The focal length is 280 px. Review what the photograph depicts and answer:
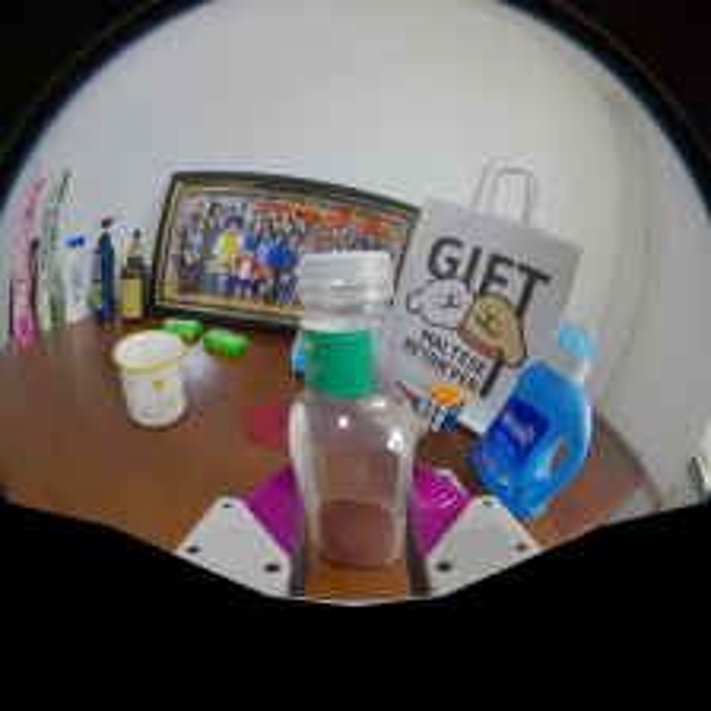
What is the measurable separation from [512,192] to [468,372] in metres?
0.65

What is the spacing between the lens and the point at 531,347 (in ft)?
1.11

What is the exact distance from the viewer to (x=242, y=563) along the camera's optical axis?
5.8cm

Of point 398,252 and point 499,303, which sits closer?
point 499,303

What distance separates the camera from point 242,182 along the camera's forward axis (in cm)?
47.4

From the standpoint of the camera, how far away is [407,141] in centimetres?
53.2

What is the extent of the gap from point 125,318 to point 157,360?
0.30m

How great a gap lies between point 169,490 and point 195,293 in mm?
459

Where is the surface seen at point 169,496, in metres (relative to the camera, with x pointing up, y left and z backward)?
(-0.139, 0.182, -0.194)

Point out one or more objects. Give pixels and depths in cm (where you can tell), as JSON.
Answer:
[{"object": "red coaster", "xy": [268, 420], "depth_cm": 34.2}, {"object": "white gift bag", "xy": [484, 293], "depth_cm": 38.8}, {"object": "wooden table", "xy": [96, 445]}, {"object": "white cup", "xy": [150, 376], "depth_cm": 22.9}, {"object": "clear plastic bottle", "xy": [350, 430]}, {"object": "blue spray-type bottle", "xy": [541, 430], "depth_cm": 25.2}]

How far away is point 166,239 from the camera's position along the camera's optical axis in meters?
0.47

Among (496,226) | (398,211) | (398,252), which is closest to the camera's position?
(496,226)

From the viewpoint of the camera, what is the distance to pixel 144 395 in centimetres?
23.4

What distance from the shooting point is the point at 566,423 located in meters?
0.23

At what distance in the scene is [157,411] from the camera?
9.91 inches

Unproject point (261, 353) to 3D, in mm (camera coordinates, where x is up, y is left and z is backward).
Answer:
(0, 179, -500)

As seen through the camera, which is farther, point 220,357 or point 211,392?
point 220,357

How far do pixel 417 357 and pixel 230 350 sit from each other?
0.34 m
